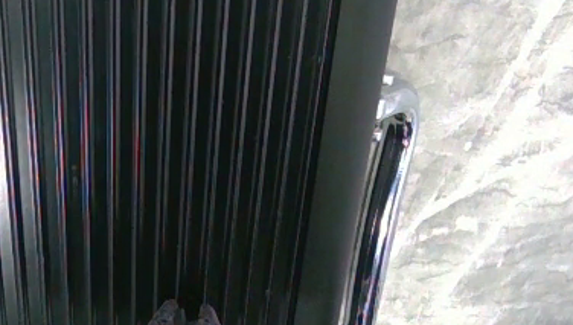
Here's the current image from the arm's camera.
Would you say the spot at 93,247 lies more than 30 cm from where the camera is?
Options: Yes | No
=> No
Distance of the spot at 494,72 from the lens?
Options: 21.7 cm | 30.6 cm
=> 21.7 cm
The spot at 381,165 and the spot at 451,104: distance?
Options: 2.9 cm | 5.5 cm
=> 2.9 cm
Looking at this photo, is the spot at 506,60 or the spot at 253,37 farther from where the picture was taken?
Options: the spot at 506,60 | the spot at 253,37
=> the spot at 506,60
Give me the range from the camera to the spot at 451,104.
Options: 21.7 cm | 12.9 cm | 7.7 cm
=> 21.7 cm
